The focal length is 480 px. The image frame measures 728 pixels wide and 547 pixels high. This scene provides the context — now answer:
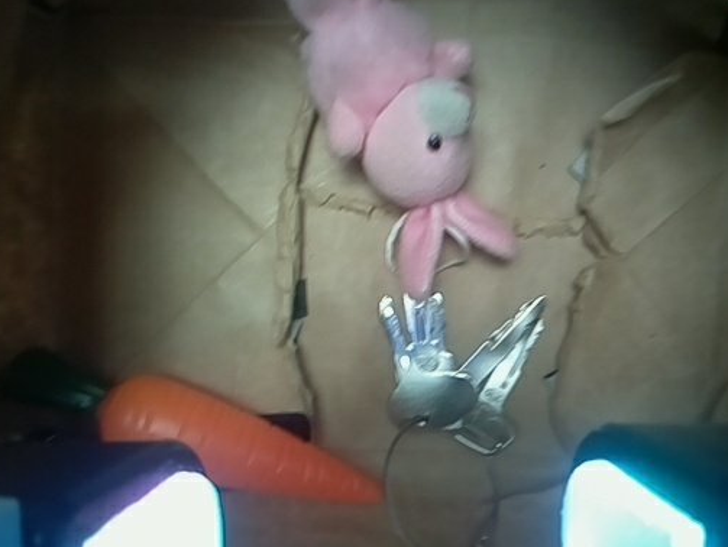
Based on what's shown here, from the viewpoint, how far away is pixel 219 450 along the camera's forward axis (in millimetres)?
148

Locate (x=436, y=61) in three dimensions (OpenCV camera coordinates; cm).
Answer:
(2.1, -6.3, 14.4)

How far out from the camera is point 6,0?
0.138 metres

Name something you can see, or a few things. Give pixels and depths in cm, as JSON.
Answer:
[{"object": "flat shiny silver keys", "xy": [450, 363], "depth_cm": 17.4}, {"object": "pink plush bunny", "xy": [397, 116], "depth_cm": 14.0}]

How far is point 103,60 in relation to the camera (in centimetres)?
16.7

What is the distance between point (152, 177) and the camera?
0.170 metres

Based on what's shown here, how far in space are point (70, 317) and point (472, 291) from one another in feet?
0.480

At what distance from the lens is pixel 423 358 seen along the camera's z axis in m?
0.173

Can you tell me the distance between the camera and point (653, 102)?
162mm

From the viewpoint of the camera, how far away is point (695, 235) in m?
0.165

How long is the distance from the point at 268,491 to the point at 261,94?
0.444 ft

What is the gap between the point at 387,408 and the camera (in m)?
0.174

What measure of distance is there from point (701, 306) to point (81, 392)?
0.221 m

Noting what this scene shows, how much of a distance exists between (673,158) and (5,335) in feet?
0.779

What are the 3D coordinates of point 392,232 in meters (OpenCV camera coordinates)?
(0.010, -0.014, 0.164)
